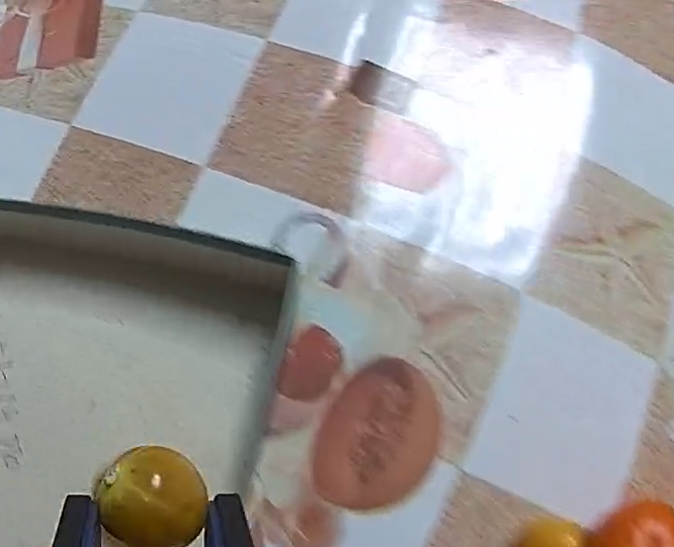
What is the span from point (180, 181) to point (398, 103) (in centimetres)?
9.2

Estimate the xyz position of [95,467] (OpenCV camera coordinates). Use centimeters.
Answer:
(-8.0, 6.6, 19.1)

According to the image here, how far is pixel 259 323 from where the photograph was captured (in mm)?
212

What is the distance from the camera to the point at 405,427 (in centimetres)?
20.6

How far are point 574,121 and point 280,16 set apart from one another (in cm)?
13.1

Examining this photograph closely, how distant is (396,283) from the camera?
0.725 ft

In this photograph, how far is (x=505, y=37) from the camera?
25.8 centimetres

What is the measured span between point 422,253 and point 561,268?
0.054 m

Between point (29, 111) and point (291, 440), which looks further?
point (29, 111)

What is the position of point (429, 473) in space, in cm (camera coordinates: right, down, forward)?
(3.3, 6.5, 20.1)

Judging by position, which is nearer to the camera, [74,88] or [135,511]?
[135,511]

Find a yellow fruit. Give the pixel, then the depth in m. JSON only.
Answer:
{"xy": [153, 498], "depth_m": 0.105}

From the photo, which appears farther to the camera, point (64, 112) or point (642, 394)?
point (64, 112)

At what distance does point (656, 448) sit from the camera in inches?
8.13

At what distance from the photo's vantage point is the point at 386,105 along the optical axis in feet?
0.800

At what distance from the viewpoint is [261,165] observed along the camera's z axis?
23.4 centimetres

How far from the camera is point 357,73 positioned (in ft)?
0.816

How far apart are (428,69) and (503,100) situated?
0.033m
